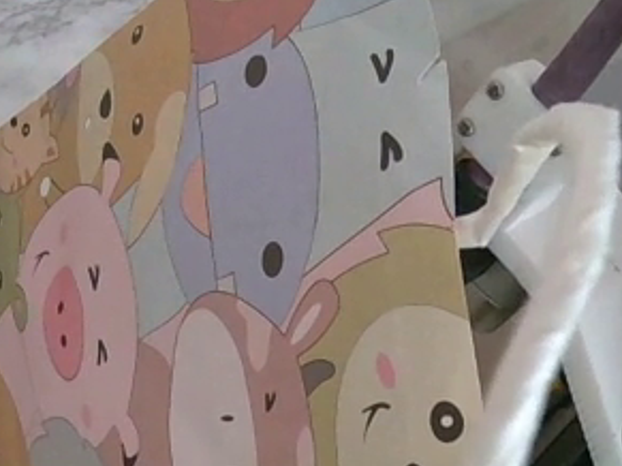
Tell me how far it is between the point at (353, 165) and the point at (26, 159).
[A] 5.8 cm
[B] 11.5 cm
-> B
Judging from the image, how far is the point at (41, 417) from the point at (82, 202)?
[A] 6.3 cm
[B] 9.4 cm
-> A
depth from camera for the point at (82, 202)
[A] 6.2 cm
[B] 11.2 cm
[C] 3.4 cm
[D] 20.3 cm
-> D
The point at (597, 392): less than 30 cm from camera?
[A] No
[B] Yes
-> B
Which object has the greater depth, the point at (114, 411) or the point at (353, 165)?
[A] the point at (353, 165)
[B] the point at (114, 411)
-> B
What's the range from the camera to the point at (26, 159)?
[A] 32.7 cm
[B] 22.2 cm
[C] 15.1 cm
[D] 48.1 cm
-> B
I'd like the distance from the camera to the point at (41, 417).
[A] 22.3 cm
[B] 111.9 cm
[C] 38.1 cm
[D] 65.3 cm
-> A
